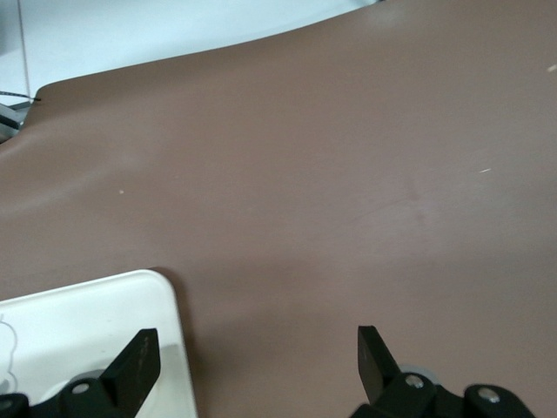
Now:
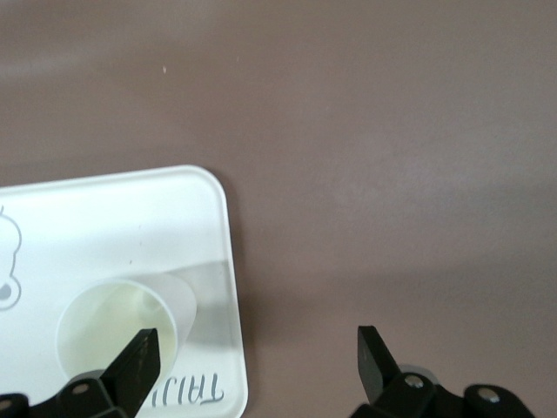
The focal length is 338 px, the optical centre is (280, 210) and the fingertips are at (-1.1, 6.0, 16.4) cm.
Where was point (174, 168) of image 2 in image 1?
[131, 272]
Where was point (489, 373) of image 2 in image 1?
out of view
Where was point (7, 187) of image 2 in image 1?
[7, 299]
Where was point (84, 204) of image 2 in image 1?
[65, 306]
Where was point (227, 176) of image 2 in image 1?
[175, 272]
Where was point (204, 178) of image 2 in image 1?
[155, 277]
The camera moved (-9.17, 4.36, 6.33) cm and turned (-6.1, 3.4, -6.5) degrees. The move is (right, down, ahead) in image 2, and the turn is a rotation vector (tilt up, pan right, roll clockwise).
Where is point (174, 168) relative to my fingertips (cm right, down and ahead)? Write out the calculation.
In image 1: (131, 272)
Lens distortion: small
Without the rotation = (131, 272) rotated by (6.1, -3.4, 6.5) degrees = (104, 218)
Disparity in x = 104 - 174 = -70 px
Pixels from centre = 104 - 280 = -176 px
Depth = (focal length * move right - pixels from centre * move ahead) / disparity = (338 * (-9.17) - (-176) * 6.33) / (-70) = (-3099.46 - (-1114.08)) / (-70) = -1985.38 / (-70) = 28.4 cm
Right of the camera = (x - centre x) * depth / focal length = (174 - 280) * 28.4 / 338 = -8.9 cm
Down from the camera = (y - centre y) * depth / focal length = (168 - 210) * 28.4 / 338 = -3.5 cm
From the fingertips = (right, down, depth) - fingertips = (-8.9, -3.5, 28.4) - (-1.1, 6.0, 16.4) = (-7.8, -9.5, 12.0) cm
Is that point where the fingertips would close? no
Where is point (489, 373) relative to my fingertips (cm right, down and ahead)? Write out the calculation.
In image 1: out of view, so can't triangulate
Depth ~ 28.2 cm
Right of the camera ~ 17.7 cm
Down from the camera ~ 13.8 cm
From the fingertips = (right, down, depth) - fingertips = (17.7, 13.8, 28.2) - (-1.1, 6.0, 16.4) = (18.8, 7.8, 11.8) cm
Is that point where the fingertips would close? no
